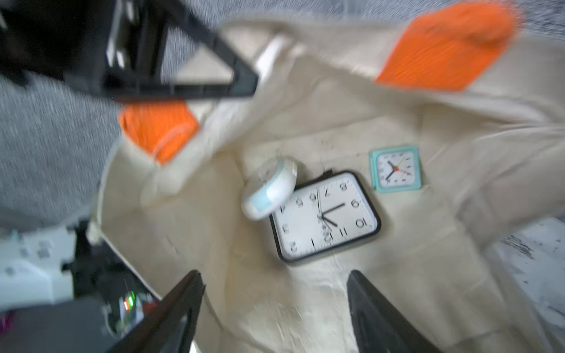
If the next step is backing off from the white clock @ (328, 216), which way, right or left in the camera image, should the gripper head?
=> left
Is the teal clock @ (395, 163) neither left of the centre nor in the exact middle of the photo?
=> yes
